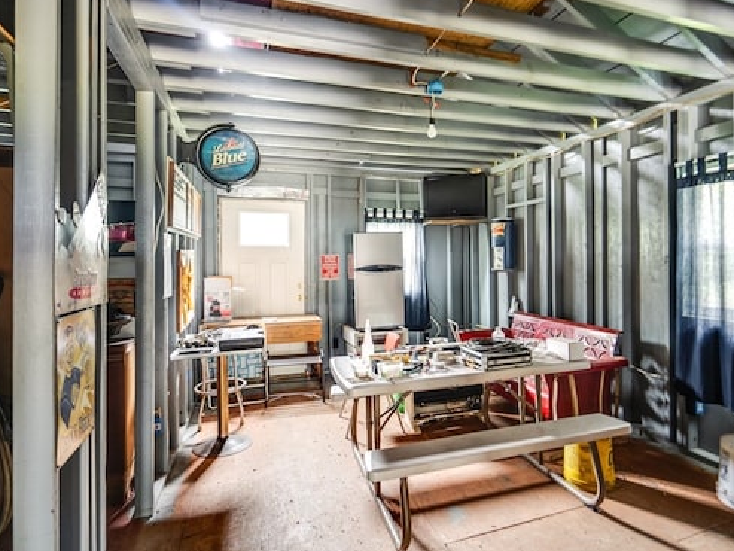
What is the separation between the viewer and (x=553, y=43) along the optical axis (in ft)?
7.50

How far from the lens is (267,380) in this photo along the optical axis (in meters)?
4.91

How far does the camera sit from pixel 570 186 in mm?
4191

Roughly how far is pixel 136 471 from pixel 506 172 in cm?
495

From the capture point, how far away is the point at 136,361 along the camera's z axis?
8.86 feet

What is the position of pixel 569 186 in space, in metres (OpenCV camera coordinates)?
(2.26, -0.99, 4.22)

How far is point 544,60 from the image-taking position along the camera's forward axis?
2980 millimetres

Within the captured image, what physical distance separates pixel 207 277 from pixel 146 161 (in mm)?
2732

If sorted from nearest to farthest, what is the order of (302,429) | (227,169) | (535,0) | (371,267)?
(535,0) < (227,169) < (302,429) < (371,267)

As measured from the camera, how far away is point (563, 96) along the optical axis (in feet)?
10.7

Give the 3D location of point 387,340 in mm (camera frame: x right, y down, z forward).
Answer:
(234, 654, 4134)

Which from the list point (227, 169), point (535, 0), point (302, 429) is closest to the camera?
point (535, 0)

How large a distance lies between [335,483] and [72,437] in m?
2.02

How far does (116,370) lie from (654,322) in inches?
164

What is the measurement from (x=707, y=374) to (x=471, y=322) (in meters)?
3.64

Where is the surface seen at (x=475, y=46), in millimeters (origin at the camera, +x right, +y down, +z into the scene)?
(775, -1619, 2707)

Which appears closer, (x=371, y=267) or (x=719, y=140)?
(x=719, y=140)

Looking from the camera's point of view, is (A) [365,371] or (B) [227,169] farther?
(B) [227,169]

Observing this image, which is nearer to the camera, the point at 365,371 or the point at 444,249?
the point at 365,371

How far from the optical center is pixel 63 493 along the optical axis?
1.55 m

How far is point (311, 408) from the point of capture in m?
4.66

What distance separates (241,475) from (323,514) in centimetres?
87

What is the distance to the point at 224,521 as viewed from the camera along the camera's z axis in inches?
106
